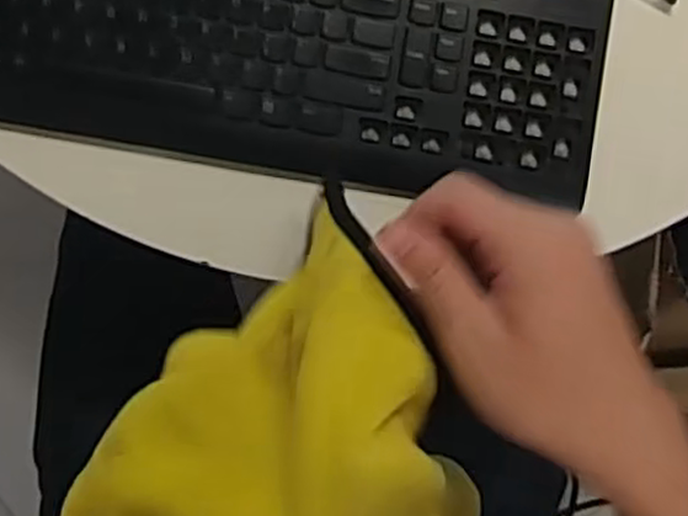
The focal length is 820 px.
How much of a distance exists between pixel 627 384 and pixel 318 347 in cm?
13.2

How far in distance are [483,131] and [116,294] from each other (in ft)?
1.178

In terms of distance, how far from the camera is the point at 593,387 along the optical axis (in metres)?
0.353

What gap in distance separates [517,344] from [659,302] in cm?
48.7

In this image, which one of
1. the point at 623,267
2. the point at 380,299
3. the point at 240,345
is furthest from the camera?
the point at 623,267

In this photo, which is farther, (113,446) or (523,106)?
(523,106)

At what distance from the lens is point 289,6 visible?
0.480 meters

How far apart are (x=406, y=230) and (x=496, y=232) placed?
0.124ft

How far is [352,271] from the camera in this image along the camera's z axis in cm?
36.9

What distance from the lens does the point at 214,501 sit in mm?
379

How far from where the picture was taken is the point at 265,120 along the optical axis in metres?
0.481

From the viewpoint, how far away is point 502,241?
0.349 meters

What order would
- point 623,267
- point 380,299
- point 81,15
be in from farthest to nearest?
1. point 623,267
2. point 81,15
3. point 380,299

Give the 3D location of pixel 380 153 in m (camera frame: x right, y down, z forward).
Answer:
(0.022, -0.064, 0.500)

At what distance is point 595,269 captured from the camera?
35.7 cm

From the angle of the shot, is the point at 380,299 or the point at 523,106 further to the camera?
the point at 523,106

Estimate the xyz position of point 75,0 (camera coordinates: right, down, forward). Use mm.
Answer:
(-159, -152, 470)

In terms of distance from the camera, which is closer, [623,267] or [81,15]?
[81,15]

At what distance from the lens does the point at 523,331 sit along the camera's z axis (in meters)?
0.344

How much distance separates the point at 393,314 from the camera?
0.364 meters

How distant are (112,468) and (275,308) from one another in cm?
11.1

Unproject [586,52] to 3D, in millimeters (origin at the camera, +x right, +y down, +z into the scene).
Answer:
(150, -128, 506)

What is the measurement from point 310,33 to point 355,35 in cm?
2.7
